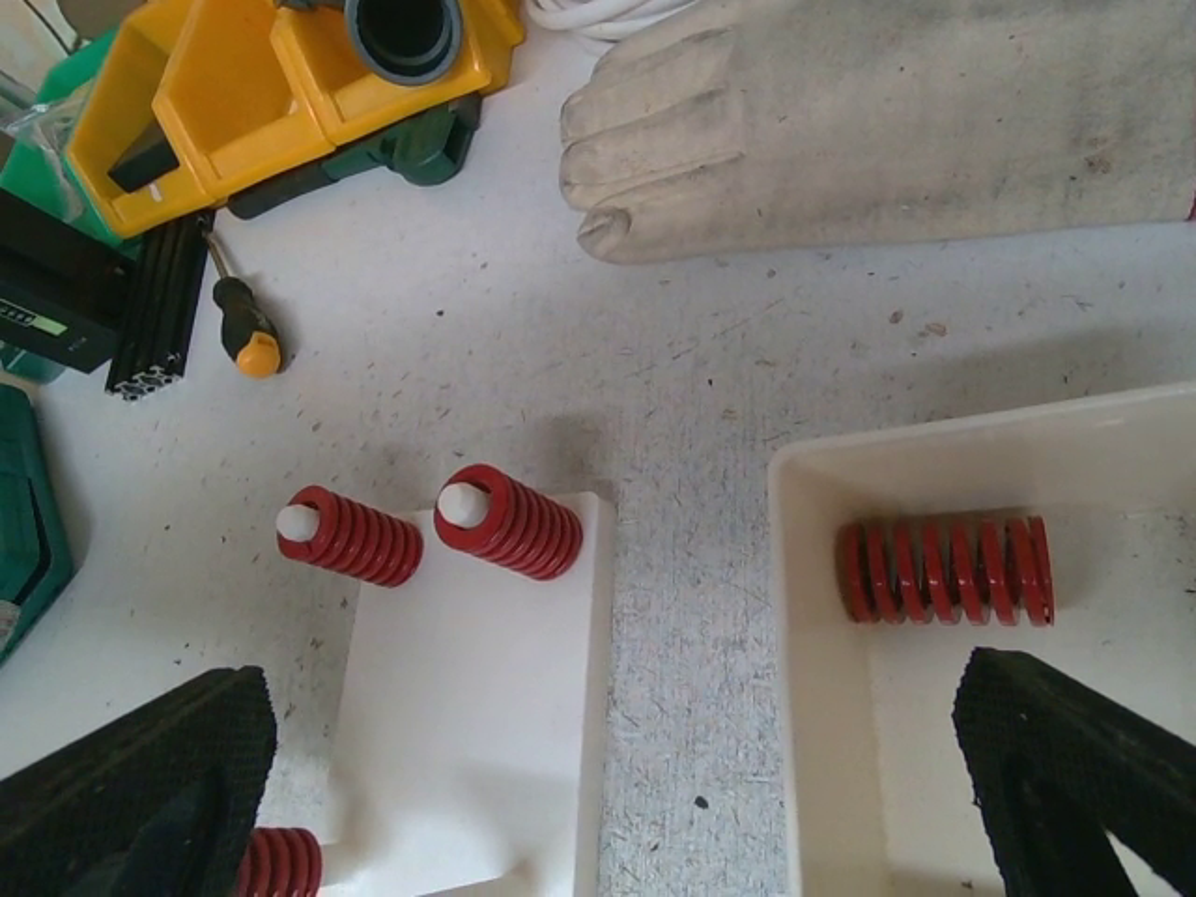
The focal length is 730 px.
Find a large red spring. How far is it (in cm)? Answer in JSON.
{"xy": [944, 570], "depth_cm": 19.7}
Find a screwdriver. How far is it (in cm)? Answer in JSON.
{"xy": [247, 331], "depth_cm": 42.2}
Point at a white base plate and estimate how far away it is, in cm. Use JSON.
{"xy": [471, 729], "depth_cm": 26.6}
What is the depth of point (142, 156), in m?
0.498
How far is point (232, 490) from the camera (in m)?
0.417
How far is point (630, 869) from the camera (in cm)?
23.5
